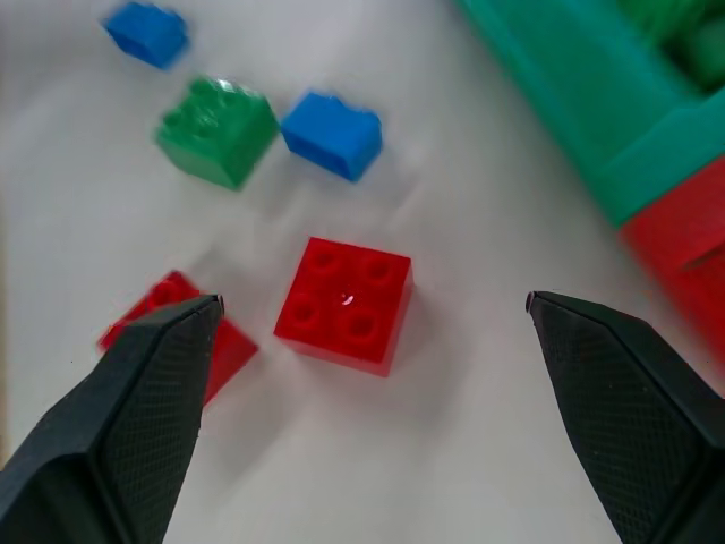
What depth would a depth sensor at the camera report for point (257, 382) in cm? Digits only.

14.5

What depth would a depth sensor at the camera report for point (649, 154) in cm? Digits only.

11.1

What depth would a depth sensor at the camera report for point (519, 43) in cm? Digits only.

14.0

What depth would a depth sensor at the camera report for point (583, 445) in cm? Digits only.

8.0

